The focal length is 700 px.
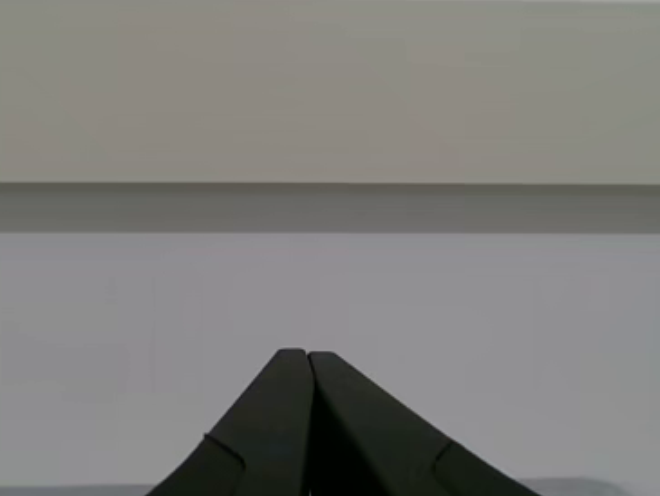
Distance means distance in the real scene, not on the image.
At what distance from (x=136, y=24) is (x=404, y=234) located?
24.1 centimetres

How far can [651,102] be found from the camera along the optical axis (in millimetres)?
475

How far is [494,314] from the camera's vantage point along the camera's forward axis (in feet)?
1.833

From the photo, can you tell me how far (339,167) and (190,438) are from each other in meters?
0.262

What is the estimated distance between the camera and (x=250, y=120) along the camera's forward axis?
0.435 meters

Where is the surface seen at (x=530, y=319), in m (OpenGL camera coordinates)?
(0.153, -0.055, -0.565)

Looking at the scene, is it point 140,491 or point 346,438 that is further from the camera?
point 140,491

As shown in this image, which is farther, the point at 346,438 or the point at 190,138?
the point at 190,138

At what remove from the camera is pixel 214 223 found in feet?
1.641

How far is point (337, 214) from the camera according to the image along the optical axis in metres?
0.512

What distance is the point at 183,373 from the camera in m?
0.542

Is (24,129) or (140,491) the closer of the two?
(24,129)

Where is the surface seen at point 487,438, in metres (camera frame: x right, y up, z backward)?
(0.129, -0.159, -0.601)

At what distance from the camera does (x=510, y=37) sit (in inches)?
17.29

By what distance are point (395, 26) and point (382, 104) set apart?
1.86 inches

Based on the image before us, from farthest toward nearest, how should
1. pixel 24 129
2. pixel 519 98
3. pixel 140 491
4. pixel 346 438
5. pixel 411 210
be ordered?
pixel 140 491
pixel 411 210
pixel 519 98
pixel 24 129
pixel 346 438

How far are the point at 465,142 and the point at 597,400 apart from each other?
268mm

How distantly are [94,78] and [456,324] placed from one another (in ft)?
1.060

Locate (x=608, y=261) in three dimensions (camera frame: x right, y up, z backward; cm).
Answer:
(20.8, -1.0, -55.6)

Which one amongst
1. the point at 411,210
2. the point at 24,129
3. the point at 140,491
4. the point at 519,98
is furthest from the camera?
the point at 140,491

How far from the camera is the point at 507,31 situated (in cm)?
43.8

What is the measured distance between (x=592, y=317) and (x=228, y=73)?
1.125 ft

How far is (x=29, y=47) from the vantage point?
15.40 inches
